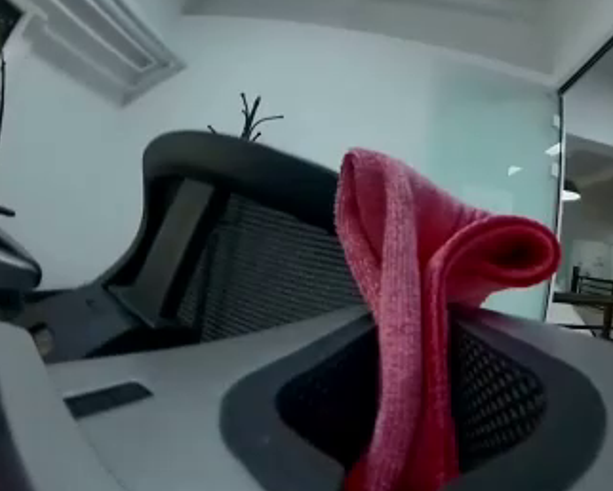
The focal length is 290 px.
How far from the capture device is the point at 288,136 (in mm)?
1740

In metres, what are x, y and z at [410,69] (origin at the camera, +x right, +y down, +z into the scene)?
(0.597, -1.111, 1.508)

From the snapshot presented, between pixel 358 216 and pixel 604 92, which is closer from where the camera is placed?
pixel 358 216

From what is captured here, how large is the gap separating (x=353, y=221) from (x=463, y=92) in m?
1.821

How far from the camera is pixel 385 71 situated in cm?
156.0

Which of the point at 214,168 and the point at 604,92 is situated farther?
the point at 604,92

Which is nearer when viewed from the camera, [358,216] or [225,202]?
[358,216]

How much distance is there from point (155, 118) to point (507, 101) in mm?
2512

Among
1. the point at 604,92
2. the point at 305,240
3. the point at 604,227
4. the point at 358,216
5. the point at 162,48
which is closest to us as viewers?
the point at 358,216

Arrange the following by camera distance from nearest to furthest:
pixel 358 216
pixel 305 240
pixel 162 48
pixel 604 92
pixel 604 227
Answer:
pixel 358 216 → pixel 305 240 → pixel 604 92 → pixel 604 227 → pixel 162 48

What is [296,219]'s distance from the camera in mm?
167

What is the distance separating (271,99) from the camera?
70.46 inches

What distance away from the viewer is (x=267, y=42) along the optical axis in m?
1.838

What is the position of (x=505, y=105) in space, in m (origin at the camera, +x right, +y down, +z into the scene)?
(1.174, -0.829, 1.304)

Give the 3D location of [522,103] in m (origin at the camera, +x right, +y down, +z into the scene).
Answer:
(1.295, -0.847, 1.266)

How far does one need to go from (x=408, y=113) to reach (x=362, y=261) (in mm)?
1699

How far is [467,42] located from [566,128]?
0.958 metres

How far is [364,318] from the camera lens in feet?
0.314

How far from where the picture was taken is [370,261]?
9.8cm

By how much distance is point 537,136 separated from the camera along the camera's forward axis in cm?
123.9

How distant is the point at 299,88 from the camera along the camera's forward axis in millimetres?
1732

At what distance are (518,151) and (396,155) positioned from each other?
751 mm

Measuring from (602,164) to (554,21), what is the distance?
117.2cm
